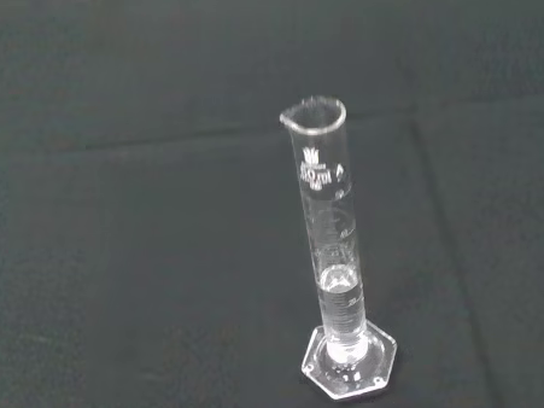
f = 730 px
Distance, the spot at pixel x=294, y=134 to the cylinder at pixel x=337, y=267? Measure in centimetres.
9.1 centimetres
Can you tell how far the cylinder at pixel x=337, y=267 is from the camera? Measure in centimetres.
39.6 centimetres
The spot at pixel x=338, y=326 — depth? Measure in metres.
0.428 metres
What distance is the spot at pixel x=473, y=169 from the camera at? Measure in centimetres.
58.5 centimetres
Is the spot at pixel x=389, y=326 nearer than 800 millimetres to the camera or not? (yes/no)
Yes
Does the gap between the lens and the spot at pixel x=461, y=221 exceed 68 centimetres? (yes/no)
No
